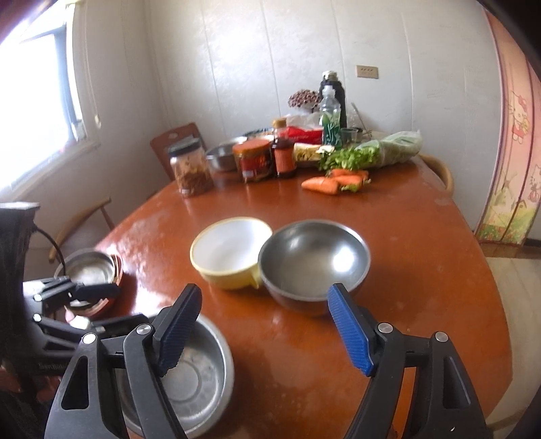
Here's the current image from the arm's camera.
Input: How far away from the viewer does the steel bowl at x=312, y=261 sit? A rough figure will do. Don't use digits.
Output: two hundred forty-three millimetres
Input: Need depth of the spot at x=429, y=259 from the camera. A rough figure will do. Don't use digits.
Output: two hundred forty-four millimetres
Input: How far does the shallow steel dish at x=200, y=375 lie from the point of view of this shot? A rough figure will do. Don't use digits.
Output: one hundred seventy-four millimetres
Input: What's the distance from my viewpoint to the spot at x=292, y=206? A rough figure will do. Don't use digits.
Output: four hundred thirteen millimetres
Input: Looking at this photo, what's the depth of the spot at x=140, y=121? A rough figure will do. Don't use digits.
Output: one thousand ninety-five millimetres
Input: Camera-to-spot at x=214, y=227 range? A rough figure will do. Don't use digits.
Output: three hundred eleven millimetres
